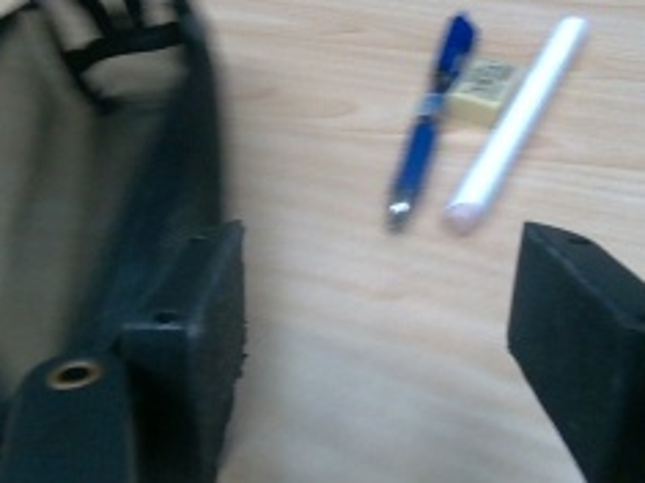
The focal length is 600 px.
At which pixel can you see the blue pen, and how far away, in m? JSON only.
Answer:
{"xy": [432, 122], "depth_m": 0.250}

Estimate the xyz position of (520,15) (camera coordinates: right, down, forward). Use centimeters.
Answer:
(10.3, -11.8, 31.0)

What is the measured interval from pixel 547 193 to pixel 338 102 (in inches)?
4.03

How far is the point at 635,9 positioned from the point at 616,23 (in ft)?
0.05

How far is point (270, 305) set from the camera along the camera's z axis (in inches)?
8.24

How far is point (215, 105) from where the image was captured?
206 millimetres

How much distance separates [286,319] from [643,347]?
143mm

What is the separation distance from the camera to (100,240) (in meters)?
0.23

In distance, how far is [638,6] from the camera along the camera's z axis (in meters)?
0.31

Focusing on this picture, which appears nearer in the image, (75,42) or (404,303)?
(404,303)

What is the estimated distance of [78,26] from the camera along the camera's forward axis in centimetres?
26.2

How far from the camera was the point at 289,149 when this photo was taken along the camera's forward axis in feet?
0.85

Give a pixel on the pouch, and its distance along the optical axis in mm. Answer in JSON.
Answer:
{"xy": [39, 215], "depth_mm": 218}

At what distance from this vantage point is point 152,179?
185 millimetres

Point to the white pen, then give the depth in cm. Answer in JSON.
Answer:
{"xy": [520, 122], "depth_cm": 25.0}

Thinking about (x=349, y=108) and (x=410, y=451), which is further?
(x=349, y=108)

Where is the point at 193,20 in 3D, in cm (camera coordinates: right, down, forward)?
(-5.0, -8.6, 23.1)

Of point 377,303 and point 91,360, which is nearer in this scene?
point 91,360

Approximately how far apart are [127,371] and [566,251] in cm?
6.5

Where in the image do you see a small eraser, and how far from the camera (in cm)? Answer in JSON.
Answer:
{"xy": [487, 89], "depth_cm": 25.6}

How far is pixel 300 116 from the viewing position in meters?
0.27
